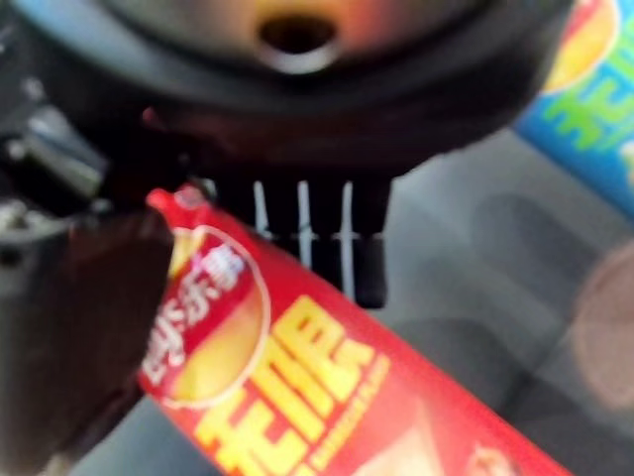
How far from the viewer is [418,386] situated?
8.3 centimetres

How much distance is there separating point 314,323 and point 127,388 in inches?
2.55

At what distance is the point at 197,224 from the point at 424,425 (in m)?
0.090

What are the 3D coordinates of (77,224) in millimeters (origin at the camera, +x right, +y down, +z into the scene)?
(-53, -5, 66)

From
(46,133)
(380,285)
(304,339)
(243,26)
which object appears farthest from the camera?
(380,285)

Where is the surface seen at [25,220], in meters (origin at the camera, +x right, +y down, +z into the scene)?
(-0.061, -0.006, 0.063)

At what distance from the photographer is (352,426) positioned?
82mm

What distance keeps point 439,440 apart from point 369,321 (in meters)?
0.035

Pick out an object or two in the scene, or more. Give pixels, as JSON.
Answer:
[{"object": "red can", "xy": [296, 388]}]

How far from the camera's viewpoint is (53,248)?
64 millimetres

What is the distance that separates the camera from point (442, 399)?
8.2cm

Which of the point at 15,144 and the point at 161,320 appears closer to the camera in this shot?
the point at 15,144

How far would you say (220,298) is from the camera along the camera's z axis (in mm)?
94

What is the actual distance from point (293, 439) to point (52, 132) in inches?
3.69

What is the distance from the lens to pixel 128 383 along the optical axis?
0.096 m

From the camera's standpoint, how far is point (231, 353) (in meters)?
0.090

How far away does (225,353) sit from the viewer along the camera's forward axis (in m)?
0.090

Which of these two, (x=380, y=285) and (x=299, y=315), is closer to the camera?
(x=299, y=315)
